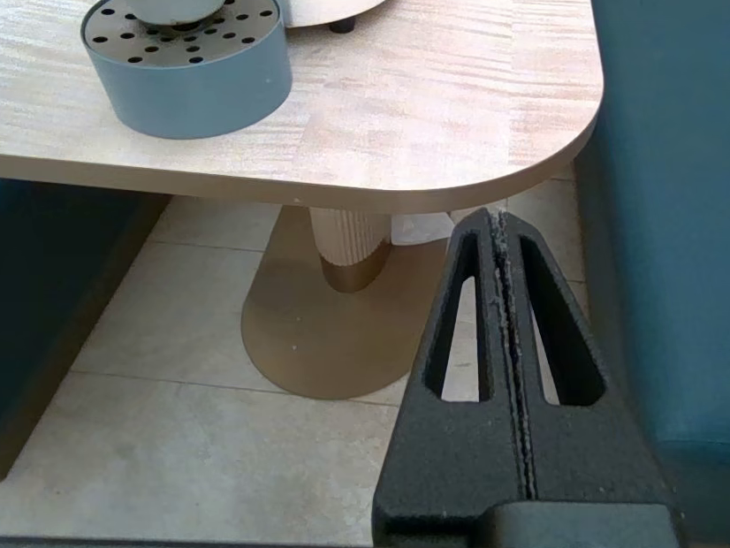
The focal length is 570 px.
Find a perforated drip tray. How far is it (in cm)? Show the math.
Pixel: (126, 40)
Endpoints: (84, 38), (278, 13)
Apparent size = √((278 − 84)² + (38 − 13)²) = 196 px
Real size ≈ 11.5 cm
Depth = focal length × real size ÷ apparent size = 570 × 11.5 ÷ 196 = 33.4 cm
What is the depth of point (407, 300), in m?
1.171
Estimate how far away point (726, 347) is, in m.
0.595
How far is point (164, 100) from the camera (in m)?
0.327
